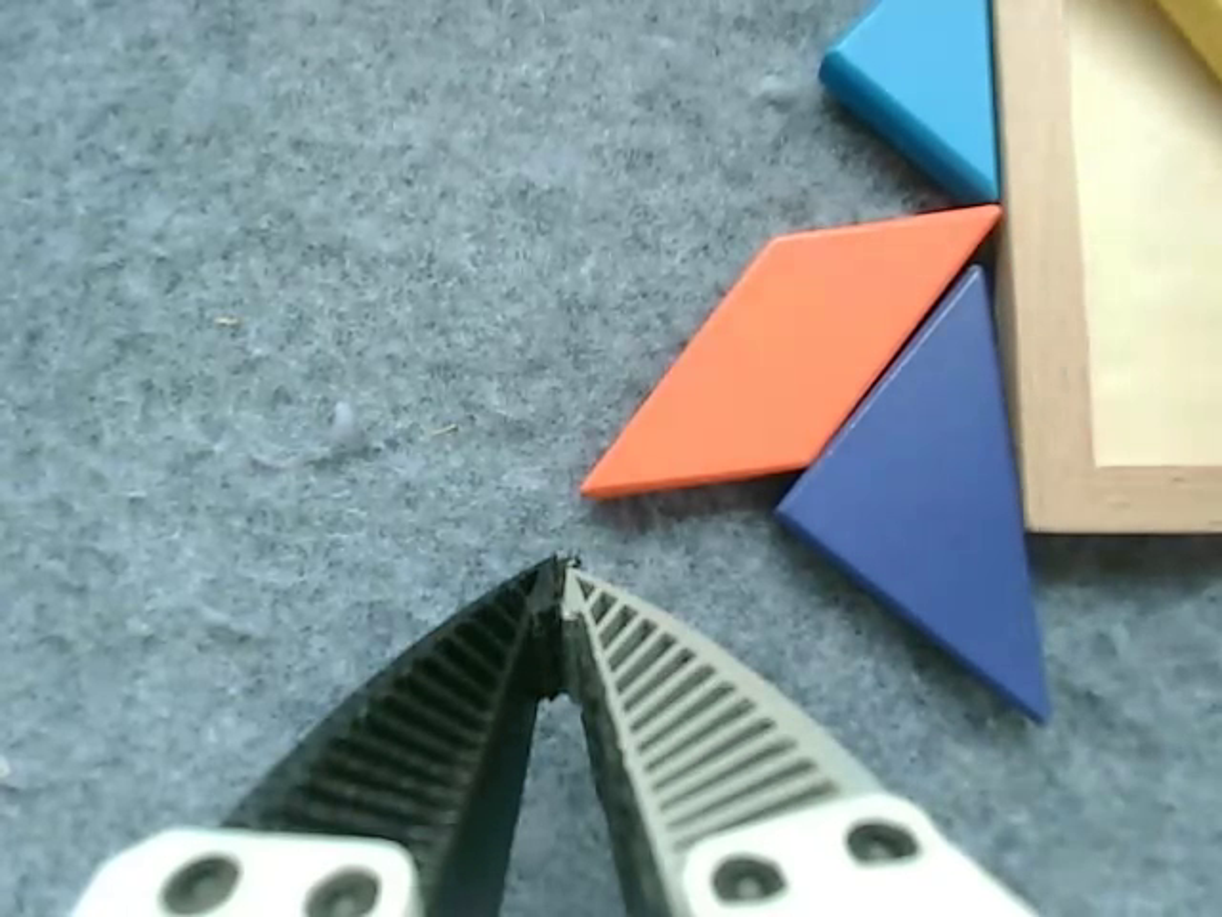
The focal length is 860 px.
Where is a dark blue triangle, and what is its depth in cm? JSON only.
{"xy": [934, 505], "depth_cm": 12.2}
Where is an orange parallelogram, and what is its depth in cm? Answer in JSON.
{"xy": [793, 356], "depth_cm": 12.6}
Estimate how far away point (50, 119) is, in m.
0.16
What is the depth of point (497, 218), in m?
0.14
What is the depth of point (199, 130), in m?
0.15
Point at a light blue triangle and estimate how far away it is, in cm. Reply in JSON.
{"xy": [930, 85], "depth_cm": 12.8}
